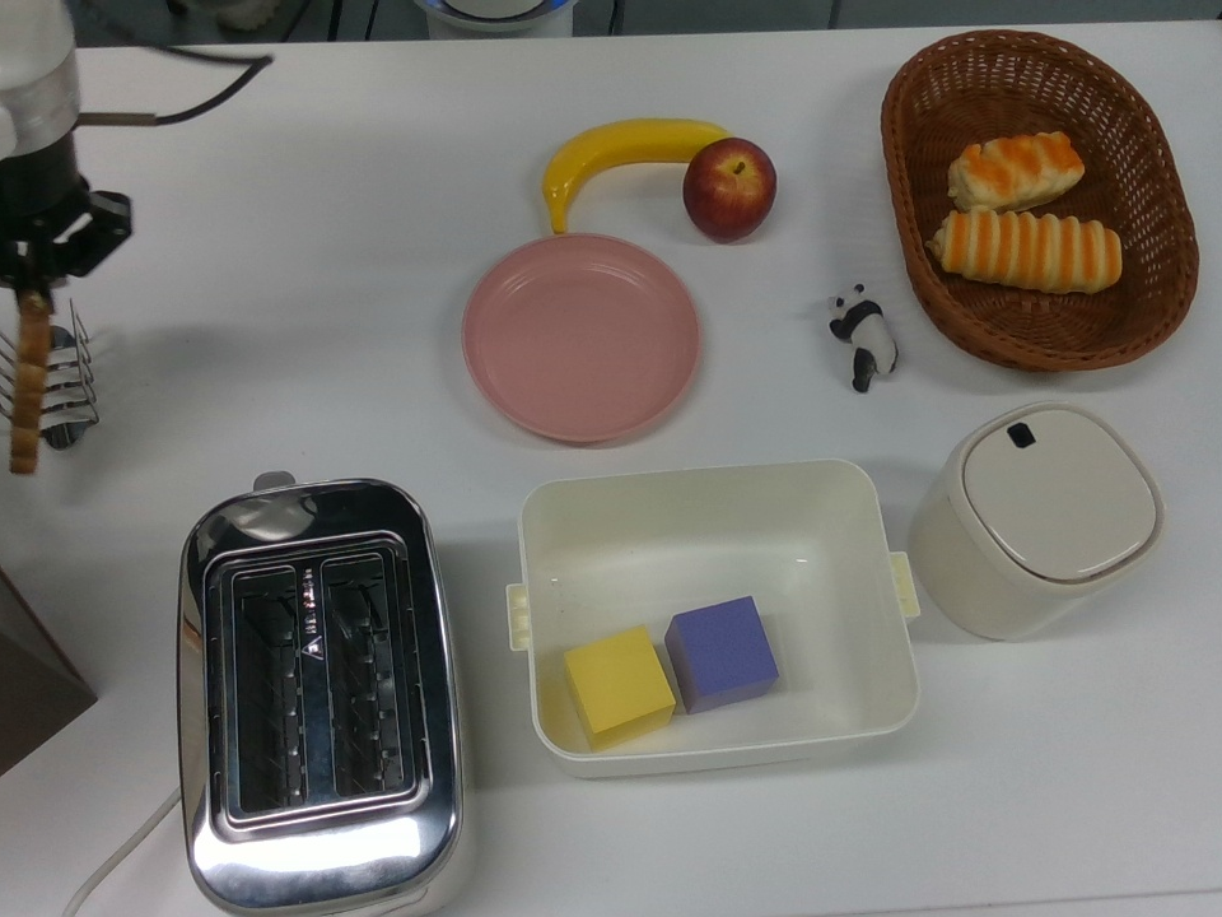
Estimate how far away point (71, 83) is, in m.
0.586
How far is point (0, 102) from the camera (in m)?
0.553
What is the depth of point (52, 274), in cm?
71.4
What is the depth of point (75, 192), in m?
0.662
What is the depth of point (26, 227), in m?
0.675
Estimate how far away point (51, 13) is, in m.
0.546
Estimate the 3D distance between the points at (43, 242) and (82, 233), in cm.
3.8
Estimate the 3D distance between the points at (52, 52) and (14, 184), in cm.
8.7
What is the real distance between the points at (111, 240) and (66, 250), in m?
0.040
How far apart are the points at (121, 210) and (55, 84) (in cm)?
13.0
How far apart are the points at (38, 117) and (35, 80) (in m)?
0.024
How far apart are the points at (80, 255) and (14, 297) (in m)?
0.064
